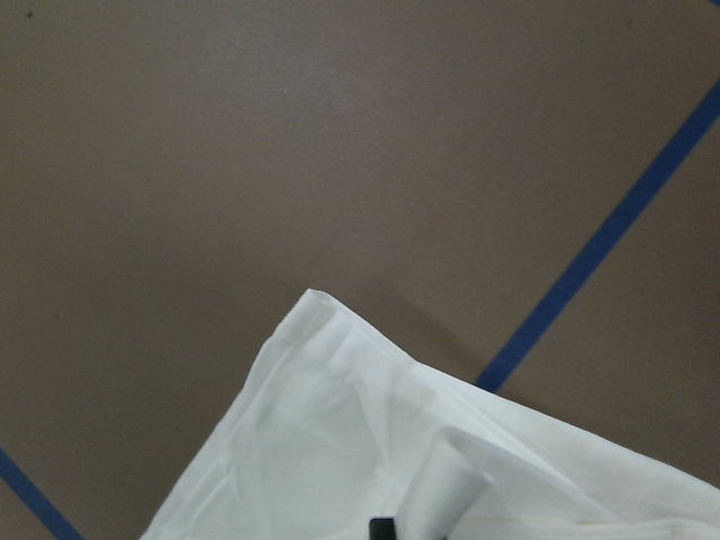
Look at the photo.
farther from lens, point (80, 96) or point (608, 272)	Point (80, 96).
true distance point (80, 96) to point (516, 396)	0.275 m.
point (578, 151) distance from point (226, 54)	0.185 m.
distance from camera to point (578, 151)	0.239 m.
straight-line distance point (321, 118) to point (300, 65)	0.031 m.
